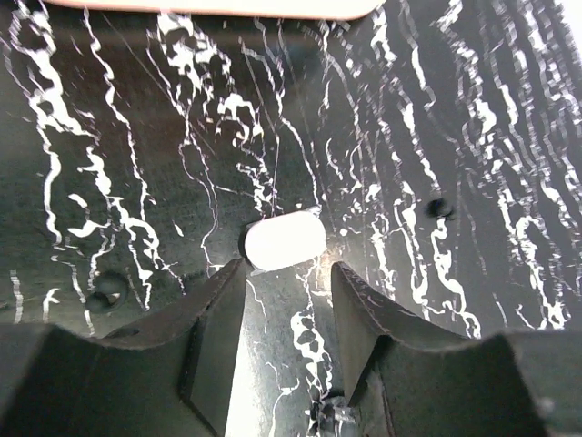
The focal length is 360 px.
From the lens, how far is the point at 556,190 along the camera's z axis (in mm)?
463

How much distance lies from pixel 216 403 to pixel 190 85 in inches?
9.98

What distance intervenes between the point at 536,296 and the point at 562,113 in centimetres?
27.5

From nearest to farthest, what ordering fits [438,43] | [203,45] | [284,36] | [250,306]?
[250,306]
[203,45]
[284,36]
[438,43]

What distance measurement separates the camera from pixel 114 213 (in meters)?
0.248

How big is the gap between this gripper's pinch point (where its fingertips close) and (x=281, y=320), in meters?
0.148

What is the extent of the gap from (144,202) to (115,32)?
13.5 cm

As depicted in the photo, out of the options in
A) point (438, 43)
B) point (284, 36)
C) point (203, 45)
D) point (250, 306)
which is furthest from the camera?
point (438, 43)

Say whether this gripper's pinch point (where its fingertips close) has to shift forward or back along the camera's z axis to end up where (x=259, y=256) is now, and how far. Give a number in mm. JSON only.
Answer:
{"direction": "forward", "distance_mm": 119}

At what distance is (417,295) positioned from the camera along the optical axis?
0.343m

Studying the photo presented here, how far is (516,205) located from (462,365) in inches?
17.93

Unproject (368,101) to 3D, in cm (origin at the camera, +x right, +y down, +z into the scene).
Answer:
(7.8, -12.2, 35.9)

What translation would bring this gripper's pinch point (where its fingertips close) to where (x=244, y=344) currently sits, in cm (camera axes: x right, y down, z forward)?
(-3.5, 7.4, 12.0)

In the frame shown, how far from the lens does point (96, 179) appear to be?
24.8 centimetres

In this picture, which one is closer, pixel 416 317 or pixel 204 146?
pixel 416 317

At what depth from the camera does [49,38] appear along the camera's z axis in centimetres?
25.0

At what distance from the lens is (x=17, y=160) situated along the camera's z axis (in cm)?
23.0

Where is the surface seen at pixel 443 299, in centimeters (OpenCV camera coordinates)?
(15.2, 7.8, 35.5)

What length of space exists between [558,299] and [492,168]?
7.08 inches

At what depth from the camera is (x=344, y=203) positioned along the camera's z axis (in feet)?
1.072

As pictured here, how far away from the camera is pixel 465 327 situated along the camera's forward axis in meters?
0.361

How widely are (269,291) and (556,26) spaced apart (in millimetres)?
599

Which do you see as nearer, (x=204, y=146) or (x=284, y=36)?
(x=204, y=146)

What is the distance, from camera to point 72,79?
0.252 meters

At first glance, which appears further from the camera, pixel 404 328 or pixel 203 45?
pixel 203 45

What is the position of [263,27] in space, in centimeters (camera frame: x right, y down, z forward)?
(-2.7, -17.8, 32.3)

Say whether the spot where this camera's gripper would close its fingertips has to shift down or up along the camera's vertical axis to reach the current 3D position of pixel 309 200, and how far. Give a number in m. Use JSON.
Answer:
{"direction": "up", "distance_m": 0.038}
